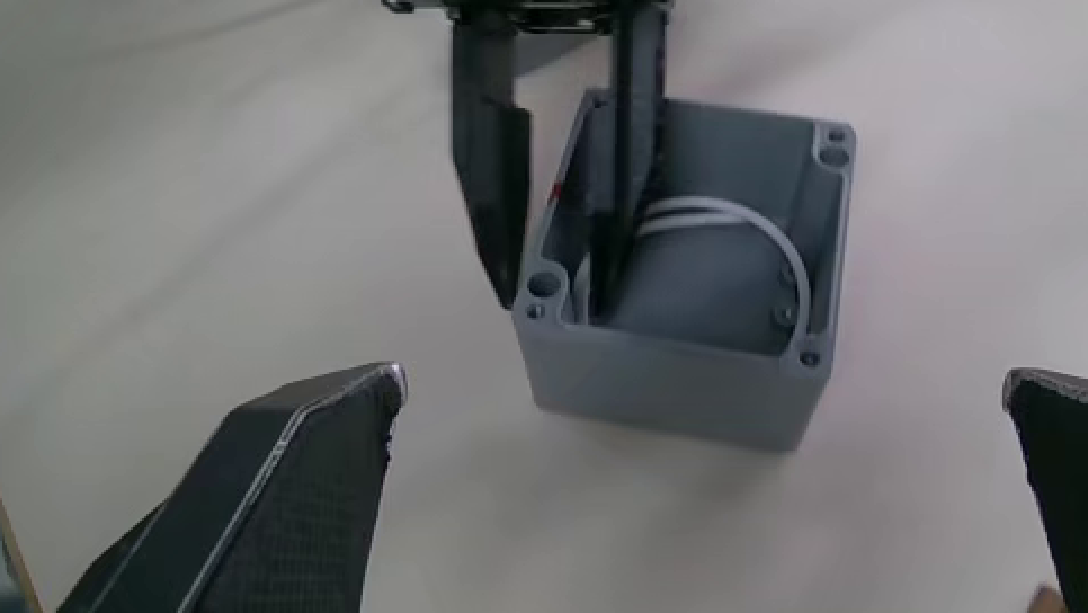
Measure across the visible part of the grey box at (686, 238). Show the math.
Real size ~ 8.1 cm
Edges: (661, 428), (704, 107)
Size in pixels = sqrt((704 - 661)**2 + (428 - 107)**2) = 324 px
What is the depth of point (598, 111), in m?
0.214
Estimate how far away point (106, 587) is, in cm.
6.2
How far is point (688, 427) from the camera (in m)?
0.216
